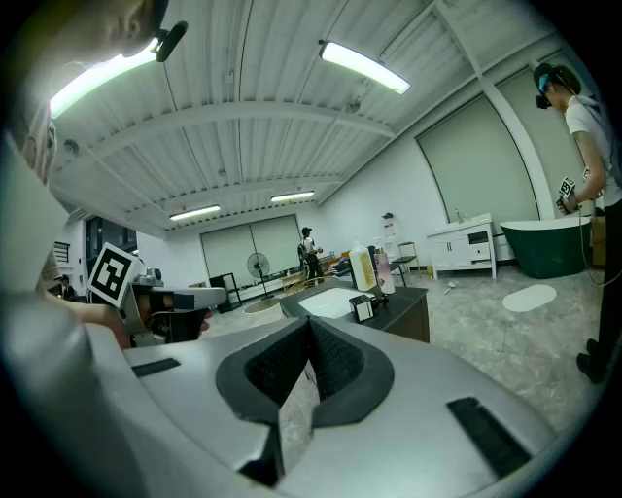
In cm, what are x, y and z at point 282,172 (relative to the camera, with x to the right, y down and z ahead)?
(-65.4, -170.4, 313.0)

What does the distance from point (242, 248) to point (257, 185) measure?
2.339 m

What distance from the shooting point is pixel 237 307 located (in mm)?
3805

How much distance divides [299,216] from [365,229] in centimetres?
240.5

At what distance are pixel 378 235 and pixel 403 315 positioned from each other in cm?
341.1

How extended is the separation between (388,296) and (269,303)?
208.6 centimetres

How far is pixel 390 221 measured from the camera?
305.0 centimetres

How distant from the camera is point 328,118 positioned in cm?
165.4

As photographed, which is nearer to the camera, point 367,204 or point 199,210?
point 199,210

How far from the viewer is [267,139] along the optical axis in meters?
2.021

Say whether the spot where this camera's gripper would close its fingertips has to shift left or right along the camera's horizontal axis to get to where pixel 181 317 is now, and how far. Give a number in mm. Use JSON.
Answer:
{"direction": "left", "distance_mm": 170}

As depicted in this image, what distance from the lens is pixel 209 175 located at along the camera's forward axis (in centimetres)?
234.9

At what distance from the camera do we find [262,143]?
207.3cm

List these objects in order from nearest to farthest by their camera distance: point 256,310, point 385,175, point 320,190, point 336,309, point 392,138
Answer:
point 336,309 → point 256,310 → point 392,138 → point 385,175 → point 320,190

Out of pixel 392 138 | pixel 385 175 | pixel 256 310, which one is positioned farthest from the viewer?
pixel 385 175

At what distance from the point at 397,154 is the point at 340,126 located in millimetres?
1396

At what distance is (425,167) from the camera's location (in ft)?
7.091

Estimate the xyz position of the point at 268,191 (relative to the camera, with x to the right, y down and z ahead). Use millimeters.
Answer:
(-1167, -1548, 3847)

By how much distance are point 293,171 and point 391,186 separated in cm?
224.2

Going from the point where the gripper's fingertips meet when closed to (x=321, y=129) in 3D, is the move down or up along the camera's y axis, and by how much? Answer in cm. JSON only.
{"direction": "up", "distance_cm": 202.1}

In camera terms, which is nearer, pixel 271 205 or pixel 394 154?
pixel 394 154

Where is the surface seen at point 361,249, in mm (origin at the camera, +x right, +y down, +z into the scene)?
(265, 13, 754)

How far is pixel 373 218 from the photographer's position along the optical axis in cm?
354.5

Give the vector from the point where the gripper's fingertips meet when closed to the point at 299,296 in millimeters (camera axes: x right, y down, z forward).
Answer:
(-73, 300, 917)

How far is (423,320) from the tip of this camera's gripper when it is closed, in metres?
0.666

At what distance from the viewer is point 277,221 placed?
16.509 feet

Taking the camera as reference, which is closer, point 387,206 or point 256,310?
point 256,310
